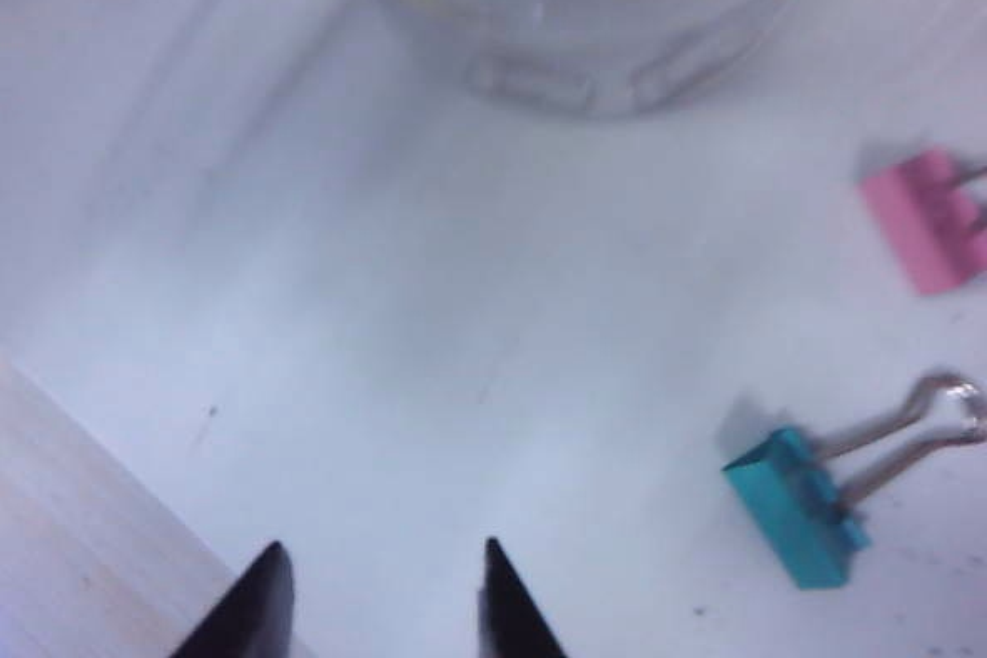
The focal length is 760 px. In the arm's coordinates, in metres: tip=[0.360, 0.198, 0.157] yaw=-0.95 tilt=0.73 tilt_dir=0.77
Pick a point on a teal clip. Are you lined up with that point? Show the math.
Teal clip: pixel (795, 510)
Going straight down, the gripper lands at: (465, 482)
Offset right in the image ≈ 0.062 m
Offset up in the image ≈ 0.000 m
Image right, in the arm's axes = (cos(yaw), sin(yaw)) = (cos(-0.95), sin(-0.95)) = (0.582, -0.813)
Image up, in the arm's axes = (-sin(yaw), cos(yaw)) = (0.813, 0.582)
Move = offset right × image right + offset up × image up = 0.062 × (0.582, -0.813) + 0.000 × (0.813, 0.582) = (0.036, -0.050) m
Goal = tip + move = (0.360, 0.198) + (0.036, -0.050) = (0.396, 0.148) m
Distance to move = √(0.036² + (-0.050)²) = 0.062 m
Lined up (within 0.02 m)? 0.062 ≥ 0.02, so no
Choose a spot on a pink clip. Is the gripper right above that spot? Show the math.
Pink clip: pixel (929, 222)
Going straight down, the gripper lands at: (465, 482)
Offset right in the image ≈ 0.089 m
Offset up in the image ≈ 0.053 m
Image right, in the arm's axes = (cos(yaw), sin(yaw)) = (cos(-0.95), sin(-0.95)) = (0.582, -0.813)
Image up, in the arm's axes = (-sin(yaw), cos(yaw)) = (0.813, 0.582)
Move = offset right × image right + offset up × image up = 0.089 × (0.582, -0.813) + 0.053 × (0.813, 0.582) = (0.095, -0.042) m
Goal = tip + move = (0.360, 0.198) + (0.095, -0.042) = (0.455, 0.156) m
Distance to move = √(0.095² + (-0.042)²) = 0.104 m
Lined up (within 0.02 m)? 0.104 ≥ 0.02, so no
